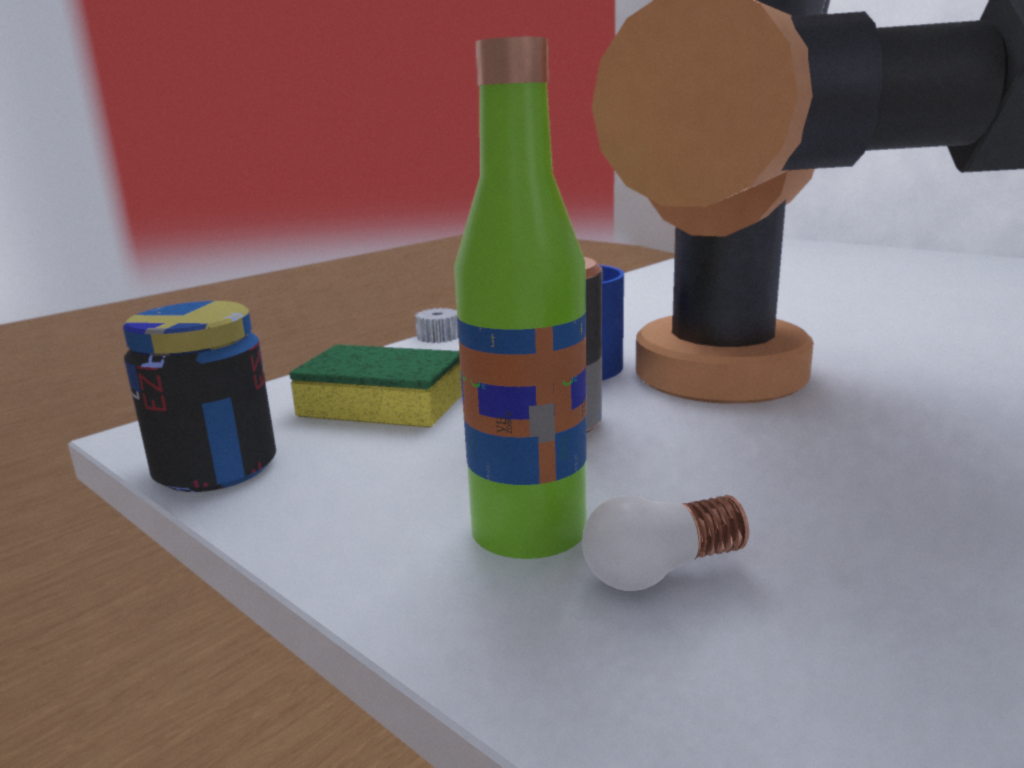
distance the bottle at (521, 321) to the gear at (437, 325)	0.388 metres
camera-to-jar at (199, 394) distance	0.419 metres
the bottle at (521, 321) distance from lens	0.324 metres
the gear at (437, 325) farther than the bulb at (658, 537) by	0.385 metres
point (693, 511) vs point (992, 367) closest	point (693, 511)
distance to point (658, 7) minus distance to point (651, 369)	-0.208 metres
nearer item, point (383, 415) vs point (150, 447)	point (150, 447)
